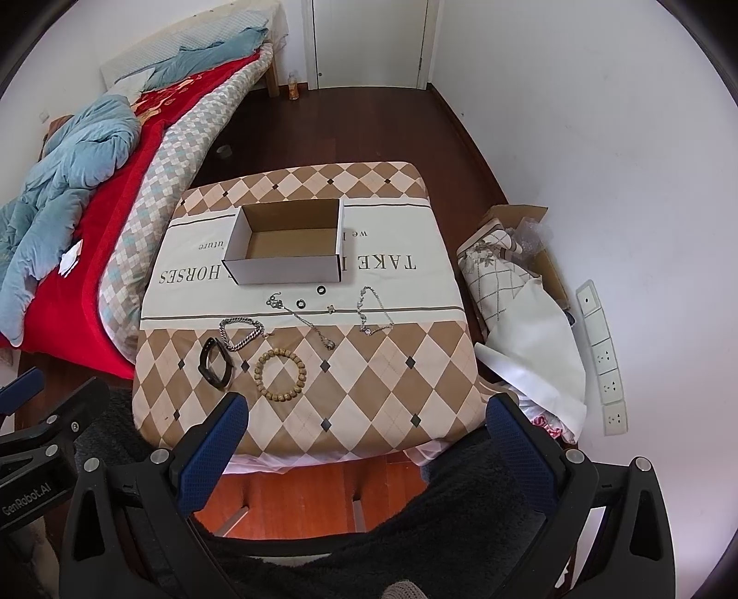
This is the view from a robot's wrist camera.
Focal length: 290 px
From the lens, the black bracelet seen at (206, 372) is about 13.9 inches away.
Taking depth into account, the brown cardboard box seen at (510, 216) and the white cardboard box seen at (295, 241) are 25.7 inches apart.
